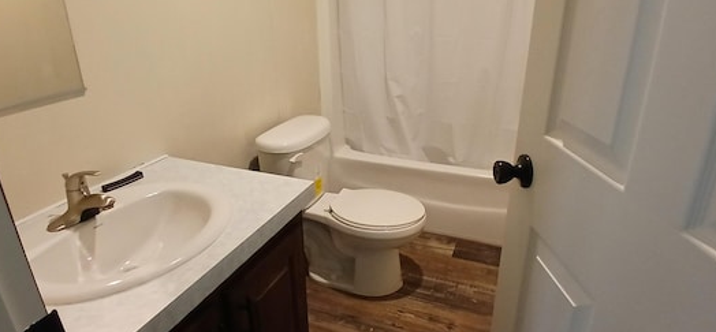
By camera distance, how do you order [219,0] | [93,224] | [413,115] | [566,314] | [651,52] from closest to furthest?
1. [651,52]
2. [566,314]
3. [93,224]
4. [219,0]
5. [413,115]

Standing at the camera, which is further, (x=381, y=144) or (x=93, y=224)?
(x=381, y=144)

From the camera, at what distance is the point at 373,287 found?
6.47ft

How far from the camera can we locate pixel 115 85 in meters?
1.20

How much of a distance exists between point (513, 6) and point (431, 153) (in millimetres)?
847

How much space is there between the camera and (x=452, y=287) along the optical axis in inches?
81.2

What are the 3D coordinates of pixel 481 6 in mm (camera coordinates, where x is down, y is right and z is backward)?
(-755, 584, -2087)

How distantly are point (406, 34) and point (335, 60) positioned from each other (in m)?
0.42

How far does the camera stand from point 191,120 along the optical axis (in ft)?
4.89

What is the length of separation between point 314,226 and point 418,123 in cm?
83

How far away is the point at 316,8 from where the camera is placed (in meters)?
2.27

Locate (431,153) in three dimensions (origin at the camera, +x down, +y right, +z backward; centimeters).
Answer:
(-7, 41, -246)

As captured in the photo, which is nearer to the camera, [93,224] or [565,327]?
[565,327]

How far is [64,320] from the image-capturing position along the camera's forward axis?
68cm

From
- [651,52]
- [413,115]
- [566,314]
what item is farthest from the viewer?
[413,115]

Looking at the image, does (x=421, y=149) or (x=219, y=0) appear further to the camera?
(x=421, y=149)

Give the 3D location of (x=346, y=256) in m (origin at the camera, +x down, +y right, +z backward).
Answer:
(0.42, -0.05, -2.05)

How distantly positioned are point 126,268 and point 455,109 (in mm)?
1738

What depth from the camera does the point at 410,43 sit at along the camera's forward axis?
7.41ft

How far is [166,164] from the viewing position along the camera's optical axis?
1.33m

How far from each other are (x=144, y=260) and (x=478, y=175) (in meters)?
1.70

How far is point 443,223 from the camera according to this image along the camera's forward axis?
2468mm

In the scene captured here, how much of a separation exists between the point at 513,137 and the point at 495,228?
50cm
